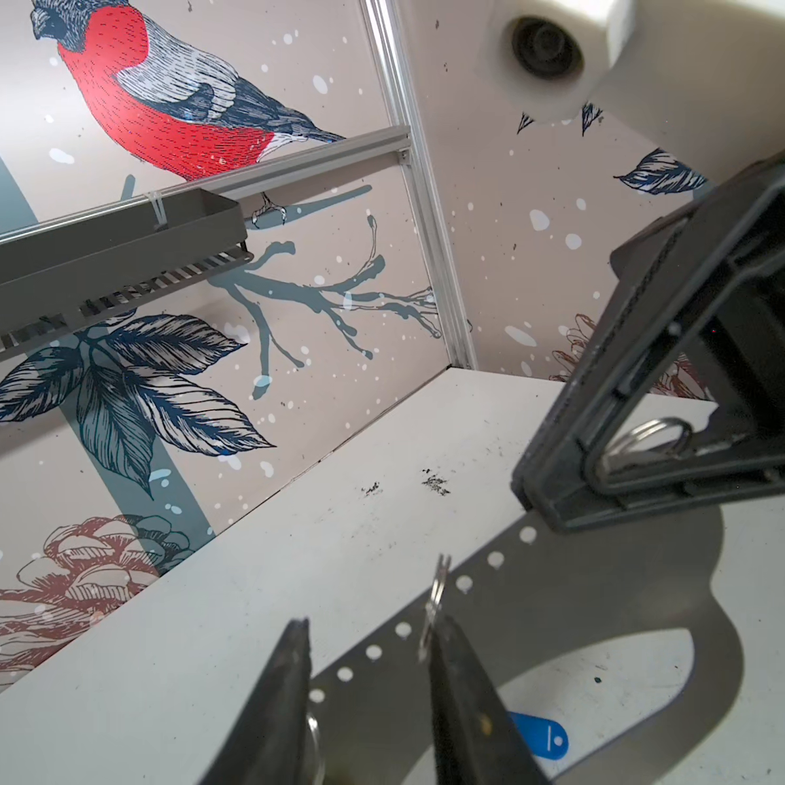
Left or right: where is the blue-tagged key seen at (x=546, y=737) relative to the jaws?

Right.

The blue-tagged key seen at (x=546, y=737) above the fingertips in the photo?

No.

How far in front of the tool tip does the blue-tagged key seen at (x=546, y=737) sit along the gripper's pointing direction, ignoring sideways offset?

0.10 m.

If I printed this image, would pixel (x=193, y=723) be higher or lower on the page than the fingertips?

Lower.

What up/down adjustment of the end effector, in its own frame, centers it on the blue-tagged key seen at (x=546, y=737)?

Down by 0.25 m.

